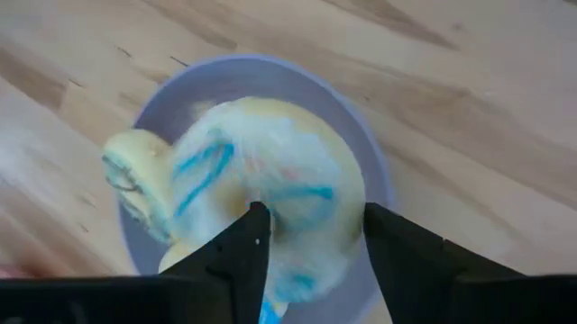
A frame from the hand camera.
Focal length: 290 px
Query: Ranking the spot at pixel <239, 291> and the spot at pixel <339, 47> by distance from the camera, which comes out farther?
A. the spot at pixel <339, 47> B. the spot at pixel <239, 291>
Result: A. the spot at pixel <339, 47>
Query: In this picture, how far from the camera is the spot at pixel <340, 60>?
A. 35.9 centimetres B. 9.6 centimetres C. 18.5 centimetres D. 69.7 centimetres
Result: C. 18.5 centimetres
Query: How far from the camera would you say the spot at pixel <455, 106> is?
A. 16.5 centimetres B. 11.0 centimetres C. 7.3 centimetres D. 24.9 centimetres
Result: A. 16.5 centimetres
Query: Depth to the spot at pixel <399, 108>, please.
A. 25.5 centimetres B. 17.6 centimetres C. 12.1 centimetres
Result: B. 17.6 centimetres
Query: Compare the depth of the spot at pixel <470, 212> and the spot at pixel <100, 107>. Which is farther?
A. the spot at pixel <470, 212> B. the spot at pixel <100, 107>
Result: B. the spot at pixel <100, 107>
